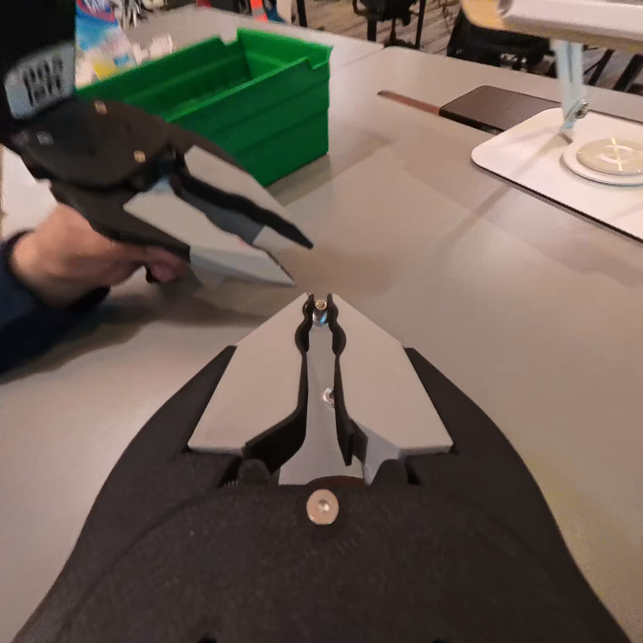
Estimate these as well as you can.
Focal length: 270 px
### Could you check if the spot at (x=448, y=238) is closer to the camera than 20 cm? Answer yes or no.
no

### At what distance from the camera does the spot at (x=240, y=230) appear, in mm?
about 210 mm

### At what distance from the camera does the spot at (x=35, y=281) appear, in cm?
about 21 cm

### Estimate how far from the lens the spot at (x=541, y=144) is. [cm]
about 31 cm

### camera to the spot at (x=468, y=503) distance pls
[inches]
about 2 in

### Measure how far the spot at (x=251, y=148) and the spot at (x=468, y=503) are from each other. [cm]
about 35 cm

